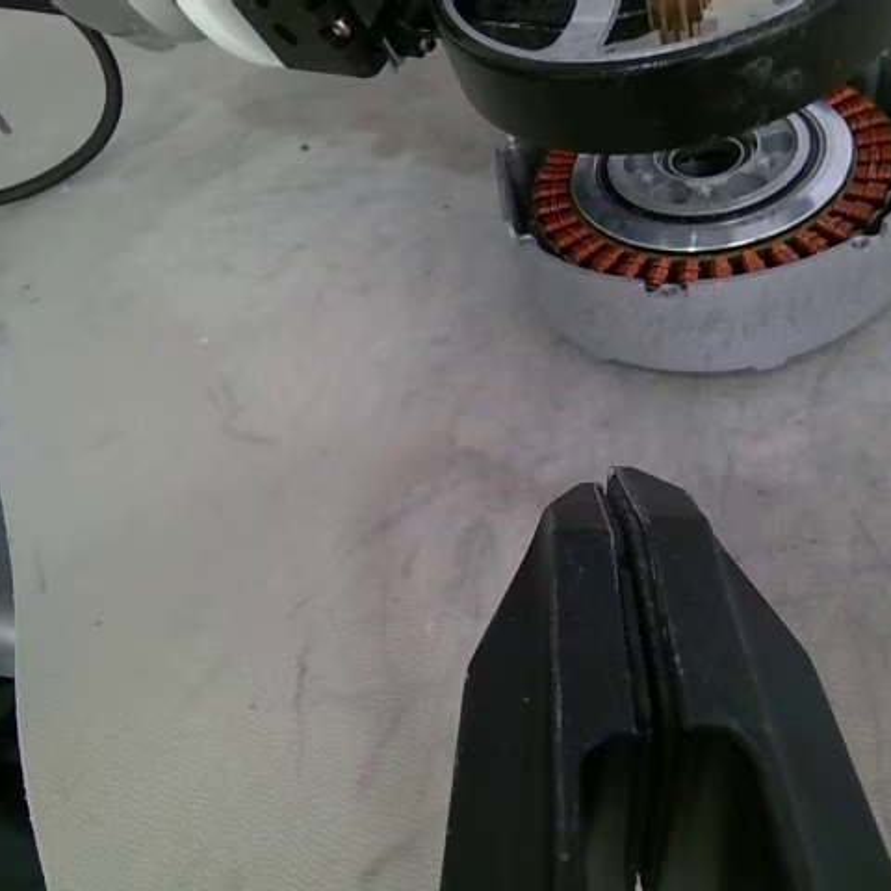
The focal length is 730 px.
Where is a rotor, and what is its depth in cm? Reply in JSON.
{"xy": [680, 77], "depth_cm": 10.1}
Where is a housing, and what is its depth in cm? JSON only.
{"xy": [736, 320], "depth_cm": 13.8}
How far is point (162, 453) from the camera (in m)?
0.186
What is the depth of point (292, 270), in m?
0.216
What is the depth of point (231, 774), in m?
0.135
